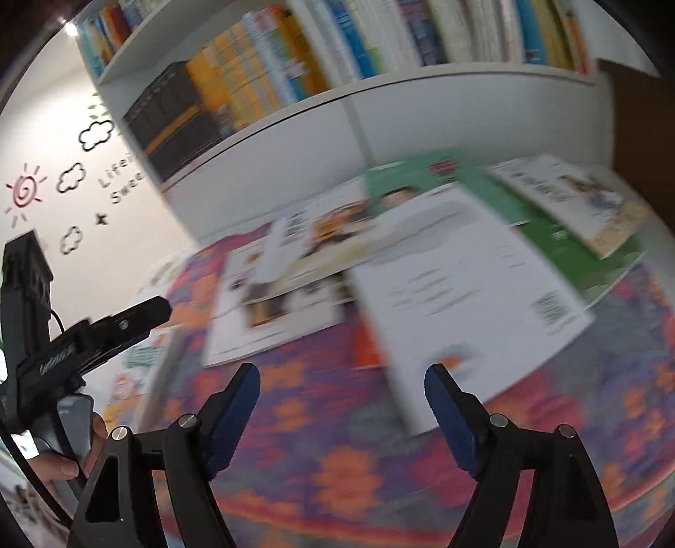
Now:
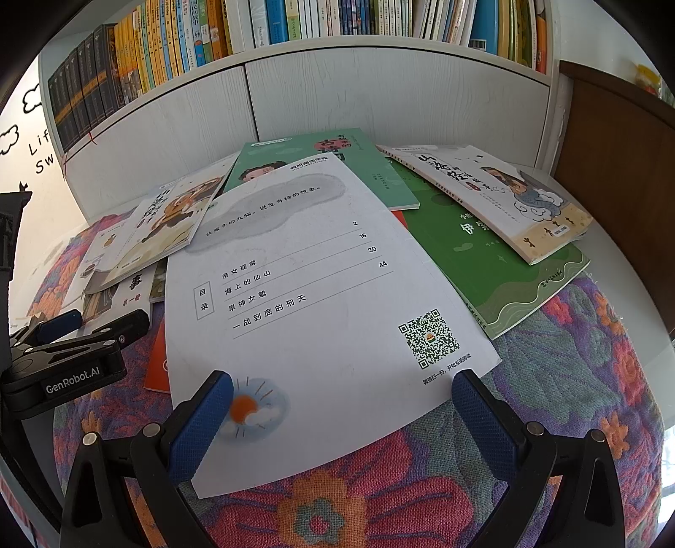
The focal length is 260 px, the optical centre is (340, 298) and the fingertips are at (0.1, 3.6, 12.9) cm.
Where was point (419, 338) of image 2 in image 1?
[546, 310]
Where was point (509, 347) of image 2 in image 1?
[595, 315]
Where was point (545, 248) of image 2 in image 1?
[613, 244]
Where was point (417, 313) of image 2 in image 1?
[542, 294]
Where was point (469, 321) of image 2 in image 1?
[571, 298]
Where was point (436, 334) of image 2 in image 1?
[554, 305]
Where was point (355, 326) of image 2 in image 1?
[510, 305]
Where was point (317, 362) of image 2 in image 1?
[494, 327]
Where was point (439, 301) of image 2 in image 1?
[554, 286]
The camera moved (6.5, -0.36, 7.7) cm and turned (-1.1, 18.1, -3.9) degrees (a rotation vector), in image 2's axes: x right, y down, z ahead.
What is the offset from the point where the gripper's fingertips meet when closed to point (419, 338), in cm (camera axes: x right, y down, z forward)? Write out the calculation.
In image 1: (546, 310)
Lens distortion: too large to triangulate
Estimated depth ≈ 12.1 cm
Right of the camera = (x − centre x) × depth ÷ focal length = (419 − 340) × 12.1 ÷ 260 = 3.7 cm
Down from the camera = (y − centre y) × depth ÷ focal length = (338 − 298) × 12.1 ÷ 260 = 1.9 cm
Offset = (right, down, depth) − fingertips = (3.7, 1.9, 12.1) − (0.1, 3.6, 12.9) = (3.6, -1.7, -0.8) cm
Would closing now pinch that exact spot? no
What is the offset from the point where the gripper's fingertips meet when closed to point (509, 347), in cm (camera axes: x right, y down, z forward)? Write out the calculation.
In image 1: (595, 315)
Lens distortion: too large to triangulate
Estimated depth ≈ 12.2 cm
Right of the camera ≈ 9.5 cm
Down from the camera ≈ 2.7 cm
Offset = (right, down, depth) − fingertips = (9.5, 2.7, 12.2) − (0.1, 3.6, 12.9) = (9.4, -0.9, -0.7) cm
Would closing now pinch that exact spot? no
